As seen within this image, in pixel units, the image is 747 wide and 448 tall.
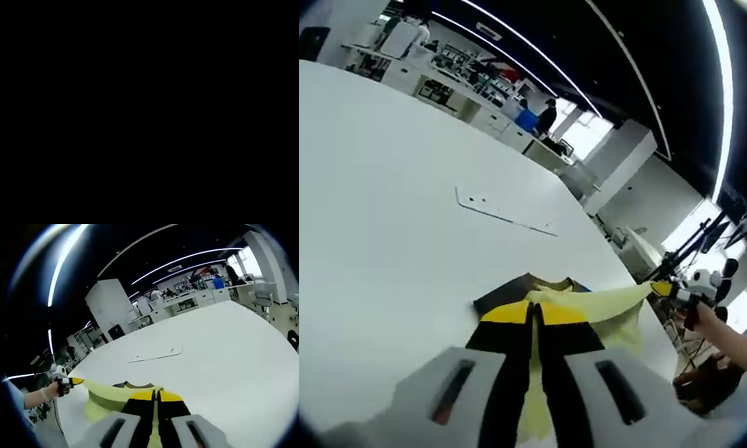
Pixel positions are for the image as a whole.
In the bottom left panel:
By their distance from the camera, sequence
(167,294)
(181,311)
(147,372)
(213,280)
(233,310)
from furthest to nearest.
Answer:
(167,294) → (181,311) → (213,280) → (233,310) → (147,372)

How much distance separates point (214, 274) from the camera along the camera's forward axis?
119.06 inches

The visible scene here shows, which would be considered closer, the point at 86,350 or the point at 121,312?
the point at 121,312

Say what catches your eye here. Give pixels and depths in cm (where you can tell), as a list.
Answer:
- strip (156, 354): 44.6 cm
- table (225, 350): 25.7 cm
- garment (105, 396)

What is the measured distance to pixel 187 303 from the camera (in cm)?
418.6

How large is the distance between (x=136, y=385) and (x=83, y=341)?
6.140 meters

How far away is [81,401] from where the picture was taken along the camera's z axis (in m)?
0.351

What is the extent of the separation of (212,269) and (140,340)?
5060 millimetres

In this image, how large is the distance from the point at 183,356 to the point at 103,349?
1171 mm

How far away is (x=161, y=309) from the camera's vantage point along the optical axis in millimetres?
2185

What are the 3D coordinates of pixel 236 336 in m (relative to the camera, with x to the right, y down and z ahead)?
(0.305, -0.028, 0.271)

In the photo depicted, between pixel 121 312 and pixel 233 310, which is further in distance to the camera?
pixel 121 312

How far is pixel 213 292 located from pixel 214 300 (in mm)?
184

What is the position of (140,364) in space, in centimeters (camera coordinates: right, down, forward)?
(-6.0, 9.4, 43.6)

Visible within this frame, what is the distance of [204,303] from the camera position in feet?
5.820

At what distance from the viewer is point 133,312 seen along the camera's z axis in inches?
99.14

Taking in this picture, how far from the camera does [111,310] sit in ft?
8.607

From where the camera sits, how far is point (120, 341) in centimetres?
107.5
